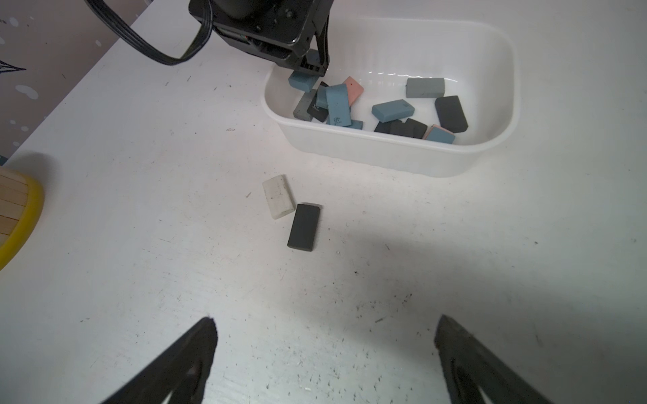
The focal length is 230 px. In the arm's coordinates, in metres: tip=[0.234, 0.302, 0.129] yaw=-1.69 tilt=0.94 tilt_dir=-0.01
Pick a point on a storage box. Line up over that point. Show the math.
Storage box: at (402, 158)
Going straight down, the gripper lands at: (344, 326)
Gap right in the picture ≈ 0.065 m
Gap up in the picture ≈ 0.141 m
Picture right, in the arm's axes = (cos(yaw), sin(yaw)) = (cos(-1.69), sin(-1.69)) = (-0.119, -0.993)
Picture up, in the arm's axes = (-sin(yaw), cos(yaw)) = (0.993, -0.119)
Move = gap right · picture right + gap up · picture up = 0.065 · (-0.119, -0.993) + 0.141 · (0.993, -0.119) = (0.132, -0.081) m
Target = tip + move = (0.234, 0.302) + (0.132, -0.081) = (0.366, 0.221) m
Length of the move = √(0.132² + (-0.081)²) = 0.155 m
Lined up before the move (within 0.02 m)? 0.155 ≥ 0.02, so no
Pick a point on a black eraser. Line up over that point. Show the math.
Black eraser: at (304, 227)
Going straight down, the gripper lands at: (344, 326)
Gap right in the picture ≈ -0.038 m
Gap up in the picture ≈ 0.085 m
Picture right, in the arm's axes = (cos(yaw), sin(yaw)) = (cos(-1.69), sin(-1.69)) = (-0.119, -0.993)
Picture up, in the arm's axes = (-sin(yaw), cos(yaw)) = (0.993, -0.119)
Move = gap right · picture right + gap up · picture up = -0.038 · (-0.119, -0.993) + 0.085 · (0.993, -0.119) = (0.089, 0.028) m
Target = tip + move = (0.234, 0.302) + (0.089, 0.028) = (0.323, 0.330) m
Length of the move = √(0.089² + 0.028²) = 0.093 m
Lined up before the move (within 0.02 m)? 0.093 ≥ 0.02, so no
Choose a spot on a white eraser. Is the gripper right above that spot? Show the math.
White eraser: at (278, 195)
Going straight down, the gripper lands at: (344, 326)
Gap right in the picture ≈ -0.070 m
Gap up in the picture ≈ 0.121 m
Picture right, in the arm's axes = (cos(yaw), sin(yaw)) = (cos(-1.69), sin(-1.69)) = (-0.119, -0.993)
Picture up, in the arm's axes = (-sin(yaw), cos(yaw)) = (0.993, -0.119)
Move = gap right · picture right + gap up · picture up = -0.070 · (-0.119, -0.993) + 0.121 · (0.993, -0.119) = (0.128, 0.055) m
Target = tip + move = (0.234, 0.302) + (0.128, 0.055) = (0.362, 0.357) m
Length of the move = √(0.128² + 0.055²) = 0.139 m
Lined up (within 0.02 m)? 0.139 ≥ 0.02, so no
